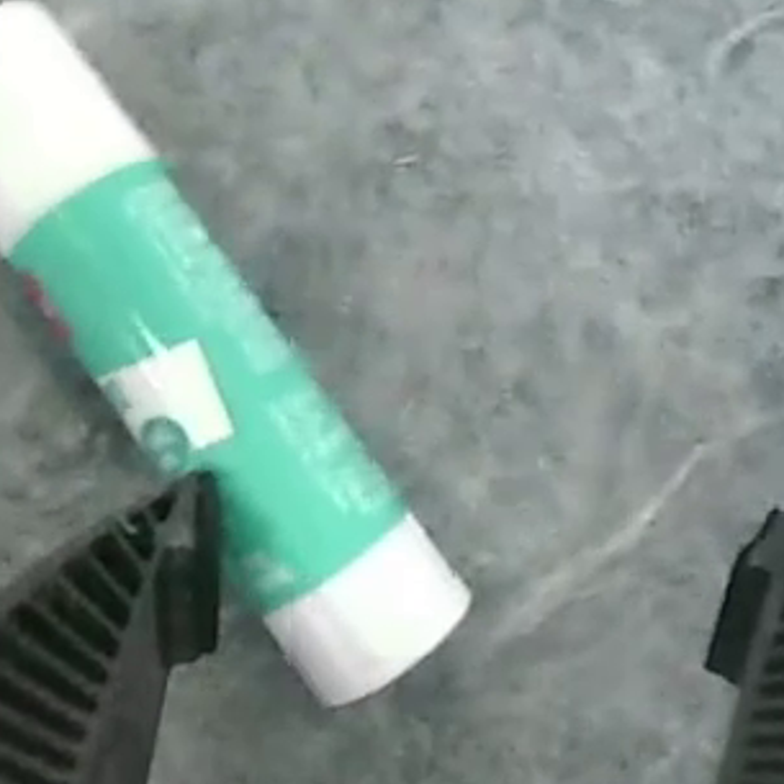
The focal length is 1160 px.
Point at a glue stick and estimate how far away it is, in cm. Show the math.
Location: (176, 330)
Edges: (109, 400), (255, 295)
Apparent size = sqrt((255 - 109)^2 + (400 - 295)^2) = 180 px
True size: about 2.0 cm
Distance from the camera = focal length * true size / apparent size = 1160 * 2.0 / 180 = 12.9 cm
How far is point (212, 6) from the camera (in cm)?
15.3
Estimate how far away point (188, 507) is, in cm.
11.8
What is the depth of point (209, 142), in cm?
14.7
